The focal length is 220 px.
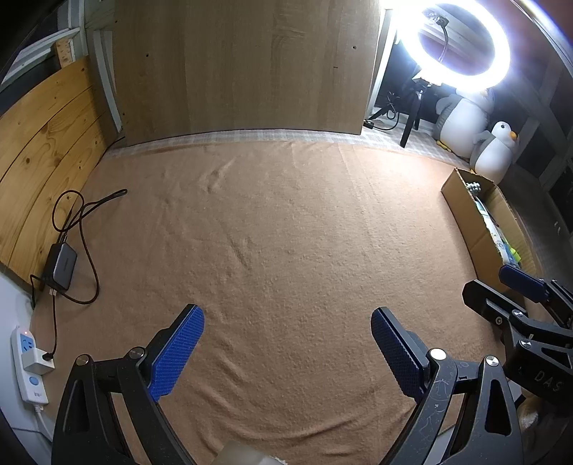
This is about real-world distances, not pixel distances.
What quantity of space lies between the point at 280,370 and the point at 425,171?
0.504 metres

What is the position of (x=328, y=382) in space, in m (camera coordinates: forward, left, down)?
(0.200, -0.046, 0.152)

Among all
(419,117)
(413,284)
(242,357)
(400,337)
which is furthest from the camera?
(419,117)

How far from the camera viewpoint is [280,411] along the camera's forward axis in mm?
180

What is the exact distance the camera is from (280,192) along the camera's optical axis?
0.340 meters

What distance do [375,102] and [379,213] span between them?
44.0cm

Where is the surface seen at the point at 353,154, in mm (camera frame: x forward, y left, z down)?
(419, -139, -182)

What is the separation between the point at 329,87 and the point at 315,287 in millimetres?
413

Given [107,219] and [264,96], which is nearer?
[107,219]

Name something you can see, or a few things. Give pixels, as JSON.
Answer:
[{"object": "adapter", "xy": [61, 267]}]

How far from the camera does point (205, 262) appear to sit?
0.872 feet

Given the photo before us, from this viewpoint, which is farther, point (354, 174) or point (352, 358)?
point (354, 174)

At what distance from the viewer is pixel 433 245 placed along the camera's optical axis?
0.311 m

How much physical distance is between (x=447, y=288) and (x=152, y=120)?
67.1 cm

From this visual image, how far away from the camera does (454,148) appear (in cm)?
51.2

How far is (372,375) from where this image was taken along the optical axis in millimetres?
204

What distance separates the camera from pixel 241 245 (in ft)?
0.928

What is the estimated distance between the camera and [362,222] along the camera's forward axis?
321 mm
